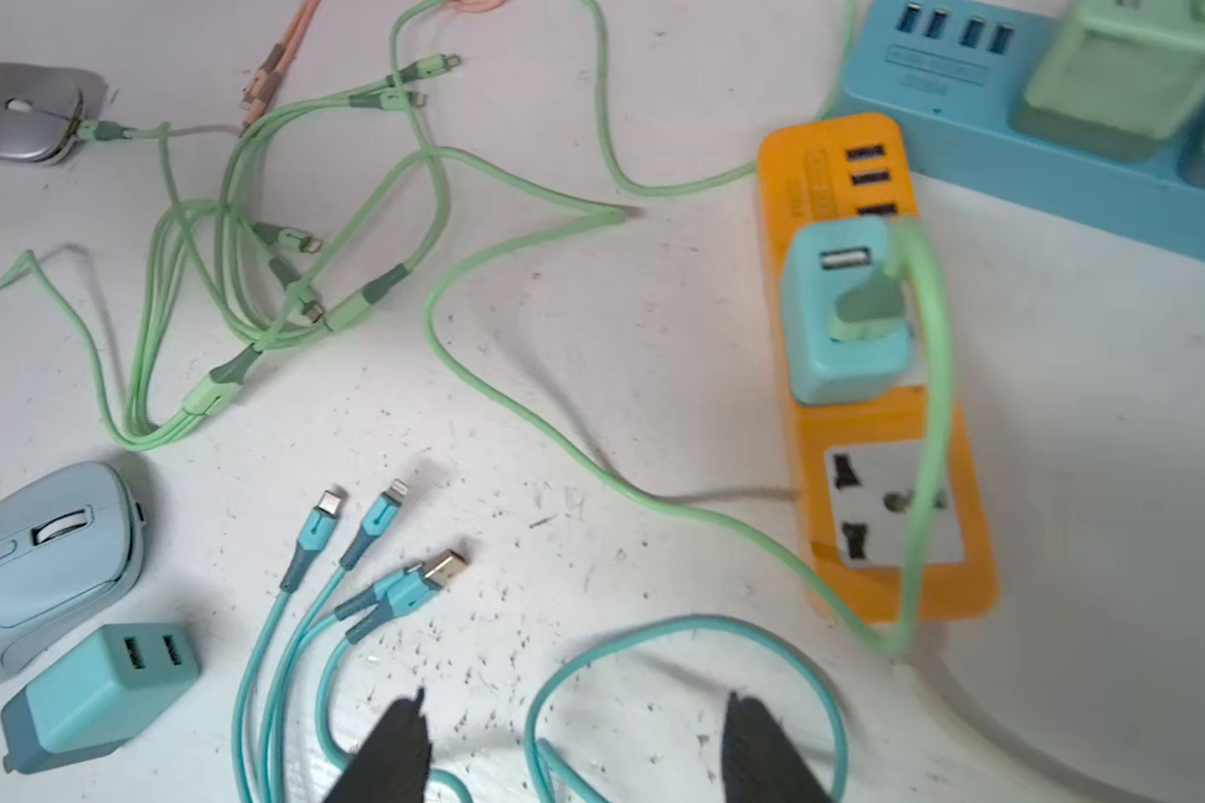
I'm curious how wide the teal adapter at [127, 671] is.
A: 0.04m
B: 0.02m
A
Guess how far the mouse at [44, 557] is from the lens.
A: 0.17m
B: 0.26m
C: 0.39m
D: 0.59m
B
